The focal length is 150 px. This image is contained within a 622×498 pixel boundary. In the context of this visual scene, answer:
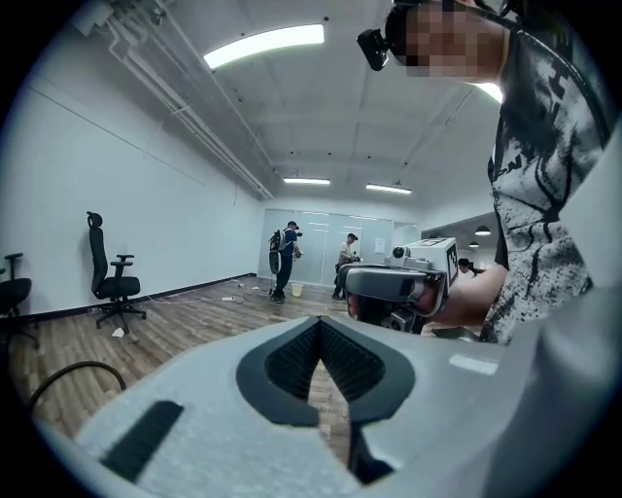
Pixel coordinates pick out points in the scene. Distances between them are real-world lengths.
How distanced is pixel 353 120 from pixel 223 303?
419.9 cm

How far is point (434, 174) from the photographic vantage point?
343.6cm

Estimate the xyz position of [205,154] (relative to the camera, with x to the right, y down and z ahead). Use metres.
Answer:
(-2.298, -1.913, 2.335)

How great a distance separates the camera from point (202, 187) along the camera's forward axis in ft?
8.15

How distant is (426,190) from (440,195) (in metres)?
0.81

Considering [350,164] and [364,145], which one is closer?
[364,145]

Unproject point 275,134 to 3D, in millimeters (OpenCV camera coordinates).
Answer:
(-971, -2670, 2967)

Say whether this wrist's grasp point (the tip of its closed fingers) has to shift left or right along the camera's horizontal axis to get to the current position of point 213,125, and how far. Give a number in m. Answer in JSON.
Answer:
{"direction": "left", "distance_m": 1.925}

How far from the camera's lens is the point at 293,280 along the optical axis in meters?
4.60

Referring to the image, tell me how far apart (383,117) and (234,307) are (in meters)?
4.35

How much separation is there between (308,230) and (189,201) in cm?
329.6

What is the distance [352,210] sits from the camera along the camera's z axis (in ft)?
15.07

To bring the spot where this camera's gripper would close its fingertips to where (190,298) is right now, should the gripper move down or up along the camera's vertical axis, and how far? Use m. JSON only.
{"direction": "down", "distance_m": 0.849}

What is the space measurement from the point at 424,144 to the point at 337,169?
2440mm

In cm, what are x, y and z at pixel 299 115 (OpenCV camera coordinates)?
(-32.9, -265.0, 238.8)

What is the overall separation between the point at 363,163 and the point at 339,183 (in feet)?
3.68

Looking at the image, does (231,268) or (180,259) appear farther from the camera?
(231,268)

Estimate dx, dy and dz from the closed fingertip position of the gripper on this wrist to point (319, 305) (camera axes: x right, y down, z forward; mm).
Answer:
(55, 1116, 2631)

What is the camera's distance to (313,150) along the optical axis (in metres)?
3.52

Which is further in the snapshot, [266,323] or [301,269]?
[301,269]

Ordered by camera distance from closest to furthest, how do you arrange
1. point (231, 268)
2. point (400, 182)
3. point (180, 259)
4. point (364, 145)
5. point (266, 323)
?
point (266, 323), point (180, 259), point (364, 145), point (231, 268), point (400, 182)

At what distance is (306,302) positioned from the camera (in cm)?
282.5

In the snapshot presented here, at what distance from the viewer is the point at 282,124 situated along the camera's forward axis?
8.625ft

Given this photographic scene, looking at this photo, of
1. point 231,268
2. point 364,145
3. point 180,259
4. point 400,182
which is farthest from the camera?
point 400,182

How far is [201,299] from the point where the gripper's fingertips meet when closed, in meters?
2.94

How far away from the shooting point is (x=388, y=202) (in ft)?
14.74

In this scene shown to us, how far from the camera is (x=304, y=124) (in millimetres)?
2655
